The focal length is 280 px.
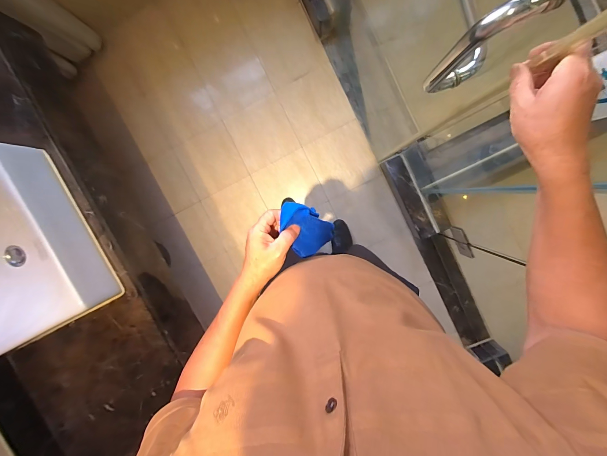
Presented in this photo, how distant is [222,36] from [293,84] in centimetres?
41.2

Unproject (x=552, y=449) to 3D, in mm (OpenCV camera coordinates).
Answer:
(182, 162, 207)

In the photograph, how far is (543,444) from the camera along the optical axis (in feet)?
0.690

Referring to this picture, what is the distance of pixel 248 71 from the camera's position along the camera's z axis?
4.539 feet

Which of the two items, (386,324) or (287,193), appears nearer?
(386,324)

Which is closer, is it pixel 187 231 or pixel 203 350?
pixel 203 350

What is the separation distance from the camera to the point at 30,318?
782mm

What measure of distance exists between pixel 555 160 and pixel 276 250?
372 mm

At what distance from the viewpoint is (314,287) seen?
0.368 metres

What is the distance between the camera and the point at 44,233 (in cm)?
67.0

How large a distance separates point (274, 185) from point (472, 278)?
3.510ft

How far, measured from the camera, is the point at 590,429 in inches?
8.72

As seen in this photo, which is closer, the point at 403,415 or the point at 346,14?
the point at 403,415

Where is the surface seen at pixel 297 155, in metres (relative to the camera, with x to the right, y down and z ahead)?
(-0.032, -0.355, 1.391)

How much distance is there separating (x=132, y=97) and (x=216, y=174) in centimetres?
53.4

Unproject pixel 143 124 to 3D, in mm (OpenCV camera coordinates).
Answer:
(-781, -505, 1379)

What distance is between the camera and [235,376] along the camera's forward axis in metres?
0.285

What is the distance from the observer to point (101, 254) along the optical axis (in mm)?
784

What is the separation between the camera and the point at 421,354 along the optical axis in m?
0.267

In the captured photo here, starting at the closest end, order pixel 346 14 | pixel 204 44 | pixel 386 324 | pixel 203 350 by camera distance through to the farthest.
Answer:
pixel 386 324
pixel 203 350
pixel 346 14
pixel 204 44

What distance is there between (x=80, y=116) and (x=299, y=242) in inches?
34.21

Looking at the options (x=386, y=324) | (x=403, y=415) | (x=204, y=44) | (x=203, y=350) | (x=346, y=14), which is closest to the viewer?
(x=403, y=415)

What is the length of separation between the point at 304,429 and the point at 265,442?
30 mm
